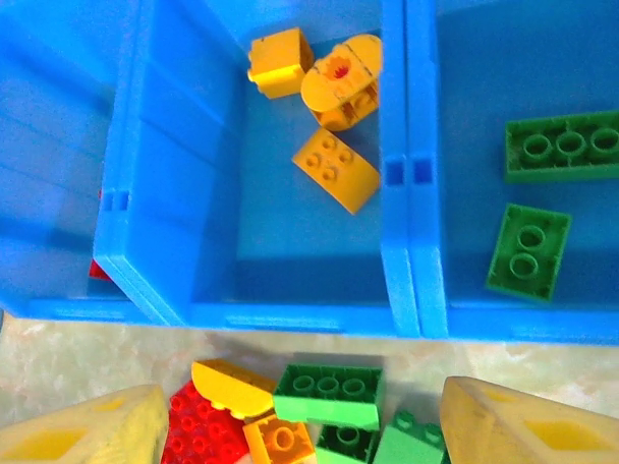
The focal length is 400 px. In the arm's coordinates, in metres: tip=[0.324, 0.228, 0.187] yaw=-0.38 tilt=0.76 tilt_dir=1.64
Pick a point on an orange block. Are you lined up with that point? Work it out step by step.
Orange block: pixel (280, 445)
Where the gripper would land if lowered vertically: (410, 361)
Error right in the image ≈ -0.081 m
Error up in the image ≈ -0.050 m
Image right, in the arm's axes = (cos(yaw), sin(yaw)) = (cos(-0.38), sin(-0.38)) = (0.929, -0.371)
Image up, in the arm's axes = (-sin(yaw), cos(yaw)) = (0.371, 0.929)
Move = error right × image right + error up × image up = -0.081 × (0.929, -0.371) + (-0.050) × (0.371, 0.929) = (-0.094, -0.016) m
Goal = tip + move = (0.324, 0.228) + (-0.094, -0.016) = (0.230, 0.212) m
Length of the move = √((-0.094)² + (-0.016)²) = 0.095 m
Lined up (within 0.02 m)? 0.095 ≥ 0.02, so no
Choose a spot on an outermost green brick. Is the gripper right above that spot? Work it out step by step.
Outermost green brick: pixel (524, 267)
Where the gripper would land if lowered vertically: (410, 361)
Error right in the image ≈ 0.068 m
Error up in the image ≈ 0.050 m
Image right, in the arm's axes = (cos(yaw), sin(yaw)) = (cos(-0.38), sin(-0.38)) = (0.929, -0.371)
Image up, in the arm's axes = (-sin(yaw), cos(yaw)) = (0.371, 0.929)
Move = error right × image right + error up × image up = 0.068 × (0.929, -0.371) + 0.050 × (0.371, 0.929) = (0.082, 0.021) m
Goal = tip + move = (0.324, 0.228) + (0.082, 0.021) = (0.406, 0.249) m
Length of the move = √(0.082² + 0.021²) = 0.085 m
Lined up (within 0.02 m)? 0.085 ≥ 0.02, so no
